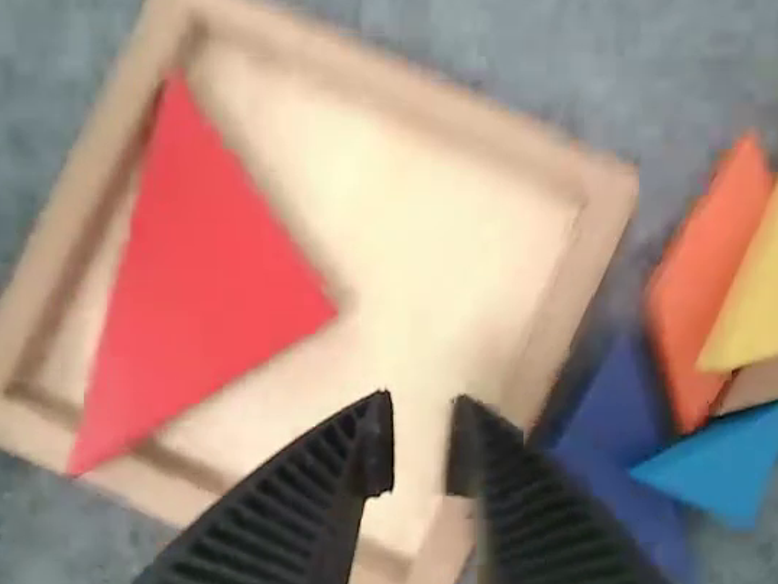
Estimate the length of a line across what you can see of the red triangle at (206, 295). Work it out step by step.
True size ≈ 5.2 cm
Edge pixels: (117, 273), (325, 325)
Apparent size = √((325 - 117)² + (325 - 273)²) = 214 px
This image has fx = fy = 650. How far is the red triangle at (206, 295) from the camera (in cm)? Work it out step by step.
Distance from the camera = focal length · true size / apparent size = 650 · 5.2 / 214 = 15.8 cm
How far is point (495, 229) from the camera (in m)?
0.163
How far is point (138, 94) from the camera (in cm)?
15.8
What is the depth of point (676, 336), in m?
0.157
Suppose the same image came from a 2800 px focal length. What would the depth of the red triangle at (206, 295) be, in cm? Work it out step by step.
Distance from the camera = focal length · true size / apparent size = 2800 · 5.2 / 214 = 68.0 cm
